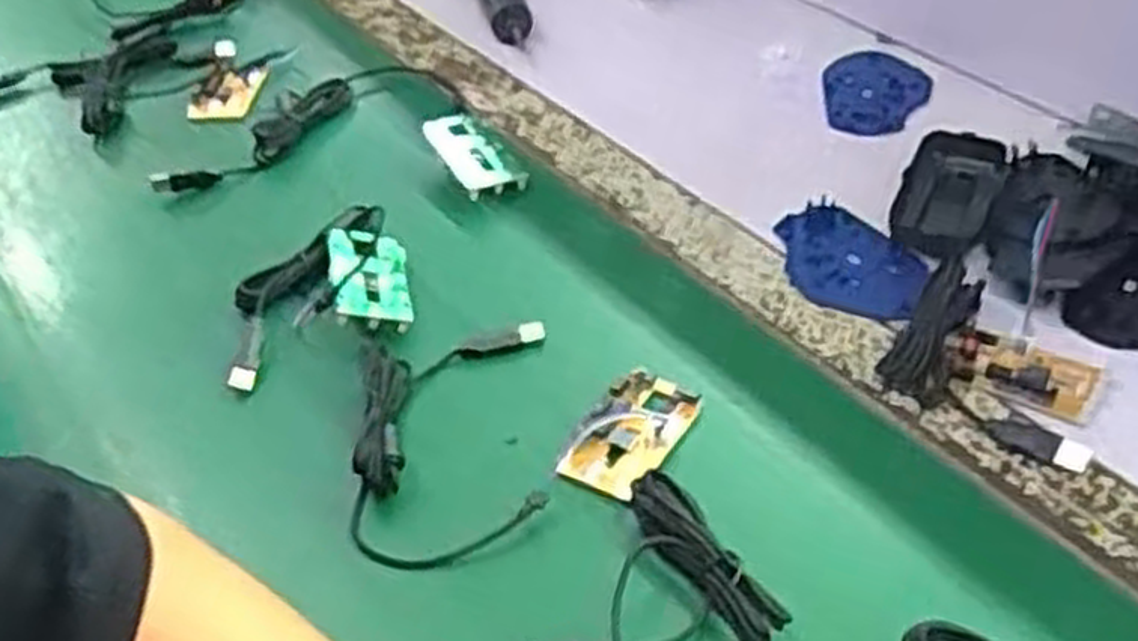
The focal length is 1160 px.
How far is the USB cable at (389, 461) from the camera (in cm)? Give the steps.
Edges: (451, 348), (451, 564)
True size ~ 10.8 cm
Size in the image = 564 - 348 = 216 px
Distance = focal length * true size / size in the image = 1160 * 10.8 / 216 = 58.0 cm
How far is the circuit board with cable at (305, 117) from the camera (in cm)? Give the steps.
Edges: (149, 177), (526, 184)
True size ~ 26.8 cm
Size in the image = sqrt((526 - 149)**2 + (184 - 177)**2) = 377 px
Distance = focal length * true size / size in the image = 1160 * 26.8 / 377 = 82.5 cm
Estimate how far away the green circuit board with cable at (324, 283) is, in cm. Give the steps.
Edges: (226, 379), (412, 304)
True size ~ 11.8 cm
Size in the image = sqrt((412 - 226)**2 + (379 - 304)**2) = 201 px
Distance = focal length * true size / size in the image = 1160 * 11.8 / 201 = 68.1 cm
